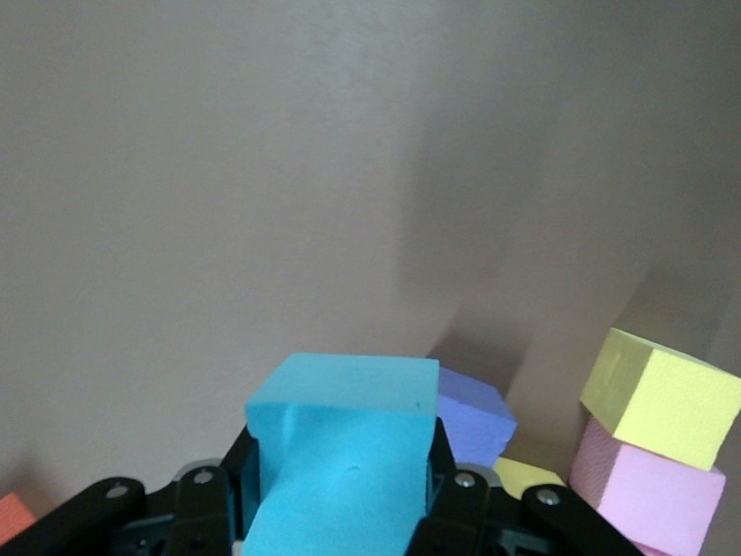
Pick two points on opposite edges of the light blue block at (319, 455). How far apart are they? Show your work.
True size ≈ 5.0 cm
Opposite edges: (259, 454), (426, 458)
Apparent size = √((426 − 259)² + (458 − 454)²) = 167 px
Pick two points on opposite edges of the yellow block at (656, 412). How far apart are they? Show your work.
True size ≈ 6.2 cm
Opposite edges: (642, 447), (680, 353)
Apparent size = √((680 − 642)² + (447 − 353)²) = 101 px
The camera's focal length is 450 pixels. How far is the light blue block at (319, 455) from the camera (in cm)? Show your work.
Distance from the camera = focal length × true size ÷ apparent size = 450 × 5.0 ÷ 167 = 13.5 cm
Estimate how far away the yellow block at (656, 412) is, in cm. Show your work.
Distance from the camera = focal length × true size ÷ apparent size = 450 × 6.2 ÷ 101 = 27.6 cm
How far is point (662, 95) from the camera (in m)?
0.298
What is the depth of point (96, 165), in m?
0.314
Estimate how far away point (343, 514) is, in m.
0.133
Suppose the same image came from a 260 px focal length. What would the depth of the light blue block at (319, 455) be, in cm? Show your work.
Distance from the camera = focal length × true size ÷ apparent size = 260 × 5.0 ÷ 167 = 7.8 cm
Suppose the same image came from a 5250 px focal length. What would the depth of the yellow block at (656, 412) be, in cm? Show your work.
Distance from the camera = focal length × true size ÷ apparent size = 5250 × 6.2 ÷ 101 = 322.3 cm
